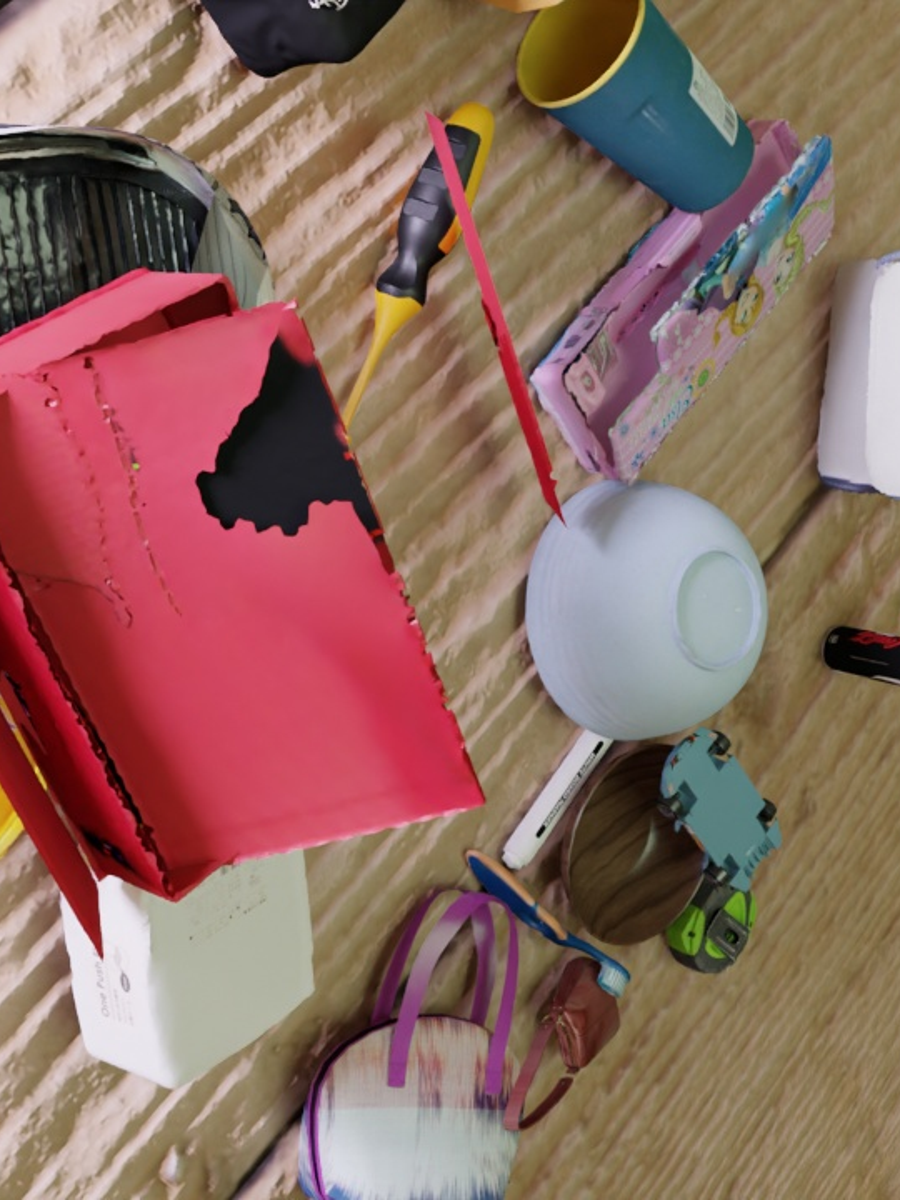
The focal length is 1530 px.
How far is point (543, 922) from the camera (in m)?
0.84
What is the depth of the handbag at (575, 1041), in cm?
84.9
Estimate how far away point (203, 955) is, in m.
0.63
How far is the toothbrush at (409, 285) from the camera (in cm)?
72.7
